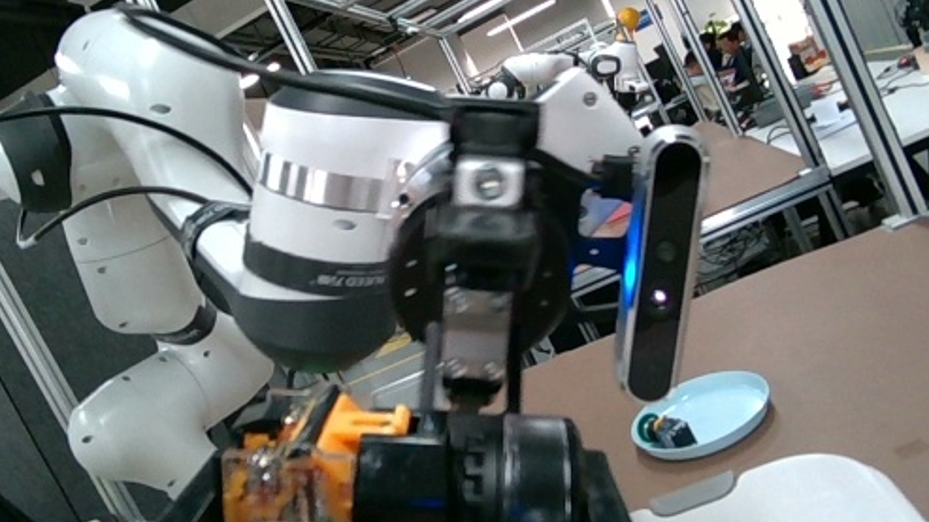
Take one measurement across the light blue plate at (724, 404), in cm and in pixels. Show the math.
Physical span ~ 18.4 cm
Edge pixels: (632, 440), (769, 394)
Apparent span = sqrt((769 - 632)**2 + (440 - 394)**2) = 145 px
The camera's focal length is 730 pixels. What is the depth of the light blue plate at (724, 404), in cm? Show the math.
Depth = focal length * physical span / apparent span = 730 * 18.4 / 145 = 92.6 cm
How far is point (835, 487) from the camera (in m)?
0.47
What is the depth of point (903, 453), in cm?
71.5
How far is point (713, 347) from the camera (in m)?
1.17
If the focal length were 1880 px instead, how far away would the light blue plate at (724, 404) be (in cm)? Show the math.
Depth = focal length * physical span / apparent span = 1880 * 18.4 / 145 = 238.6 cm
